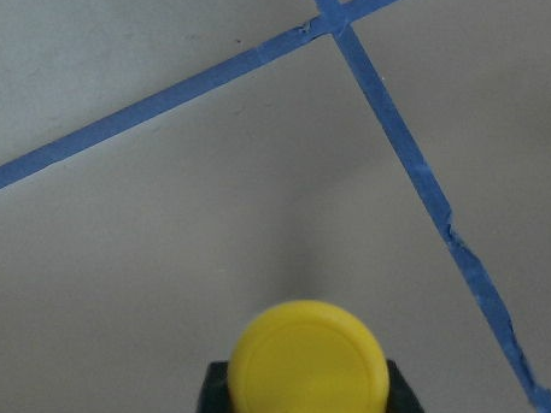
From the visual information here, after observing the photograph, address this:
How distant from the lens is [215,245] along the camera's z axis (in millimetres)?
252

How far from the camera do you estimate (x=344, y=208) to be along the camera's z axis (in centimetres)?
25.2

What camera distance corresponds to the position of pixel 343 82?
25.9 centimetres

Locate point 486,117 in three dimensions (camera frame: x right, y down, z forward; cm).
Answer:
(9.6, -4.1, 25.4)

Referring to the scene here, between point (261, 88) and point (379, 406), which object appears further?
point (261, 88)

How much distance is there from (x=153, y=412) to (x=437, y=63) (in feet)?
0.664

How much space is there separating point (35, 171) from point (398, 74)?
176 mm

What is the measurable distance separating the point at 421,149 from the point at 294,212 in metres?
0.064

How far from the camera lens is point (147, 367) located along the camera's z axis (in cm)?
24.7

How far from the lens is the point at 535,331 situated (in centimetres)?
24.2

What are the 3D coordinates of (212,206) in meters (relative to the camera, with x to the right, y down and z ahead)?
(-0.029, 0.000, 0.254)

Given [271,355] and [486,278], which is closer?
[271,355]

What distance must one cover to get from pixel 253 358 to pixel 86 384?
13.7 centimetres

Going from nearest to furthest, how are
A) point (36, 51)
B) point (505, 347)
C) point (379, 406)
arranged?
point (379, 406), point (505, 347), point (36, 51)

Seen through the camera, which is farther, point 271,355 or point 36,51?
point 36,51

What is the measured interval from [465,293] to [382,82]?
0.334ft

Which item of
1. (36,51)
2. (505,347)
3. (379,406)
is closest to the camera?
(379,406)

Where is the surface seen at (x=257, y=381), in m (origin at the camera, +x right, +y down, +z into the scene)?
(-0.005, 0.044, 0.140)

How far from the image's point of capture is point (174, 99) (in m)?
0.261

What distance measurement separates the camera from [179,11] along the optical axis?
0.873ft

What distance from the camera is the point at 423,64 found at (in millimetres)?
258

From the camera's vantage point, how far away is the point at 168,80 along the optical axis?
0.262 metres

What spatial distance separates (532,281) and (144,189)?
177 mm
